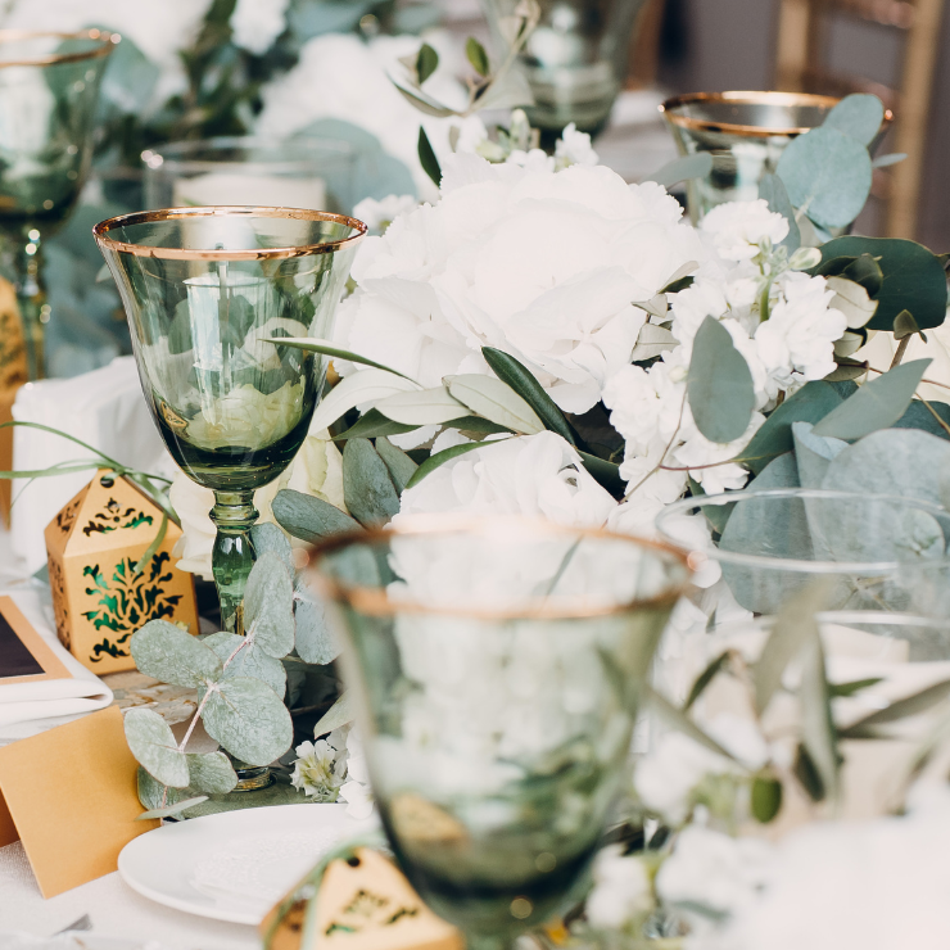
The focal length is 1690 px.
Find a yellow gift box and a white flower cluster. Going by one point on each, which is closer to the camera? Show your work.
Yellow gift box: at (112, 573), depth ≈ 63.0 cm
White flower cluster: at (519, 275), depth ≈ 54.3 cm
Comparison: 54.3 < 63.0
Closer: white flower cluster
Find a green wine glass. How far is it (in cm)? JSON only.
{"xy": [231, 345], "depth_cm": 54.1}
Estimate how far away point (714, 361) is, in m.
0.488
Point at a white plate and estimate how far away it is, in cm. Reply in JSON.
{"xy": [234, 858], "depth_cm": 51.1}
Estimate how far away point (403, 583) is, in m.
0.389
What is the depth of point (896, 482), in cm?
48.8
